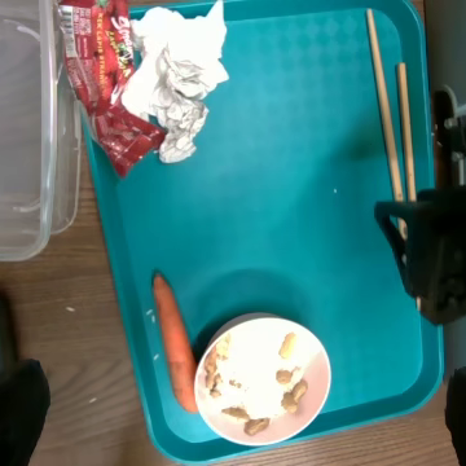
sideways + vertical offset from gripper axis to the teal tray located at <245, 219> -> Go 0.3 cm left and 8.4 cm down.
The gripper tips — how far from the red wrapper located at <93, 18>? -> The gap is 30.6 cm.
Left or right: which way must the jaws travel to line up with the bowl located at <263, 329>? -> Right.
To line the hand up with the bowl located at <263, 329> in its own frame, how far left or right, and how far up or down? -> You'd move 1.4 cm right and 18.0 cm down.
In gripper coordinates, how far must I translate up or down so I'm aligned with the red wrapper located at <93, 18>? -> Go 7.9 cm up.
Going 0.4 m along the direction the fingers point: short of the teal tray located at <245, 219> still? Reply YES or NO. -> NO
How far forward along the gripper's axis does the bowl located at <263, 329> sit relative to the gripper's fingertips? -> Still 24.2 cm.
